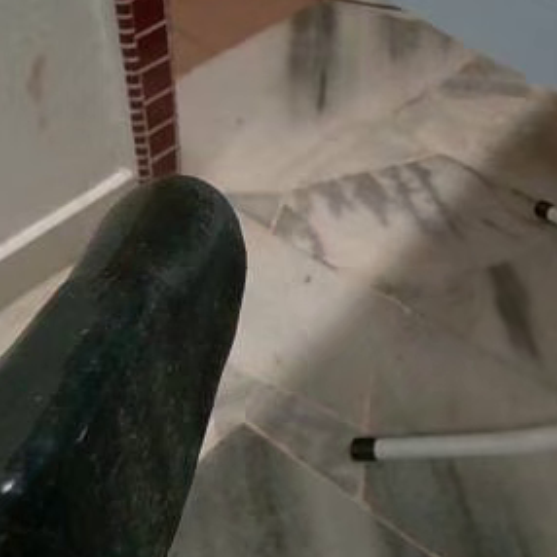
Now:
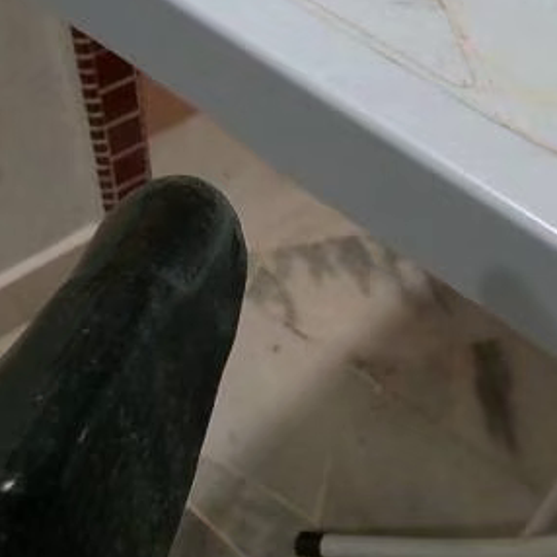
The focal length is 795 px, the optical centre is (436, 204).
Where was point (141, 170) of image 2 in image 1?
[169, 114]
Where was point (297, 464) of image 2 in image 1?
[341, 380]
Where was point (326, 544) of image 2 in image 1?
[379, 447]
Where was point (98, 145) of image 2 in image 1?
[133, 89]
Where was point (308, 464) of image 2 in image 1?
[352, 379]
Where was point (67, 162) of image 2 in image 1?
[103, 108]
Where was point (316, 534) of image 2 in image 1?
[369, 439]
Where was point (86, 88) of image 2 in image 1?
[123, 33]
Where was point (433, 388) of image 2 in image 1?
[458, 306]
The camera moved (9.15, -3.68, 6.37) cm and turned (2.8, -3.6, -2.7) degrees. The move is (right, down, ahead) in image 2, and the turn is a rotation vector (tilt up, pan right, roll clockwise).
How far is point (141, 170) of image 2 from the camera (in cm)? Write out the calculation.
In image 1: (169, 114)
Lens distortion: small
Corrected for the turn = (169, 114) rotated by (-2.8, 3.6, 2.7) degrees = (228, 143)
Disparity in x = 228 - 141 = 87 px
Pixels from centre = 228 - 436 = -208 px
Depth = (focal length · move right - pixels from centre · move ahead) / disparity = (795 · 9.15 - (-208) · 6.37) / 87 = (7274.25 - (-1324.96)) / 87 = 8599.21 / 87 = 98.8 cm
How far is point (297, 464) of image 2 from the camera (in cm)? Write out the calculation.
In image 1: (341, 380)
Lens distortion: small
Corrected for the turn = (341, 380) rotated by (-2.8, 3.6, 2.7) degrees = (381, 417)
Disparity in x = 381 - 297 = 84 px
Pixels from centre = 381 - 436 = -55 px
Depth = (focal length · move right - pixels from centre · move ahead) / disparity = (795 · 9.15 - (-55) · 6.37) / 84 = (7274.25 - (-350.35)) / 84 = 7624.6 / 84 = 90.8 cm
